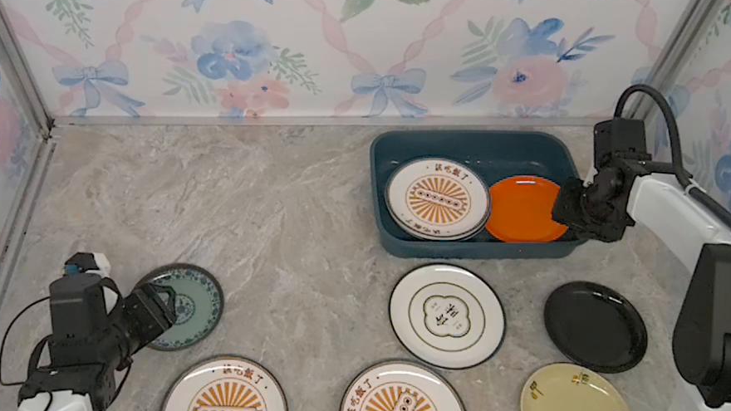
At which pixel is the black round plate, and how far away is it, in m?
(592, 327), 0.943 m
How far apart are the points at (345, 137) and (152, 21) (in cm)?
41.7
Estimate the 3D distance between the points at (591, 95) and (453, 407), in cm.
70.5
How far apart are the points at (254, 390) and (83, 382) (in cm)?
32.4
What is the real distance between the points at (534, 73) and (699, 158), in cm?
31.7
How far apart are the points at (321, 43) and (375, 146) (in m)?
0.213
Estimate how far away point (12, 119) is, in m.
1.176
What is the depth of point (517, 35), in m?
1.124
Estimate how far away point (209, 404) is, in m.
0.873
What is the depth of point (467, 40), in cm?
112.7
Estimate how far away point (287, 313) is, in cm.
97.0
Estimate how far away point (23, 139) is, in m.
1.216
